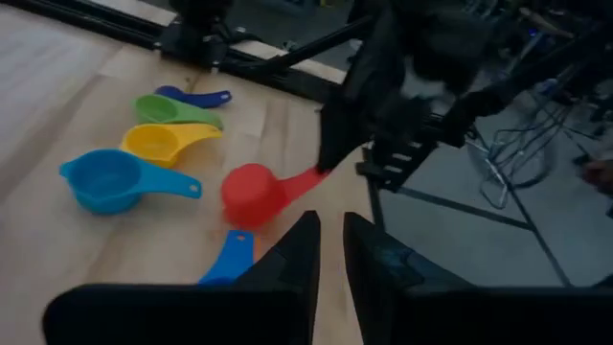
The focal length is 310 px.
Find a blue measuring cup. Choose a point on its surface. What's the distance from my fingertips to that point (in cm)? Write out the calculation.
Where the fingertips would meet: pixel (337, 230), depth: about 11.0 cm
Blue measuring cup: pixel (109, 176), depth: about 35.8 cm
Forward = object depth - fingertip depth = 35.8 - 11.0 = 24.8 cm
Right of the fingertips: about -24.2 cm
Down from the fingertips: about -1.8 cm
Distance = sqrt(forward^2 + right^2 + down^2) = sqrt(24.8^2 + (-24.2)^2 + (-1.8)^2) = 34.7 cm
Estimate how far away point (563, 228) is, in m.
2.316
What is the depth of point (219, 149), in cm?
46.7
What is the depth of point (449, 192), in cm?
213.0
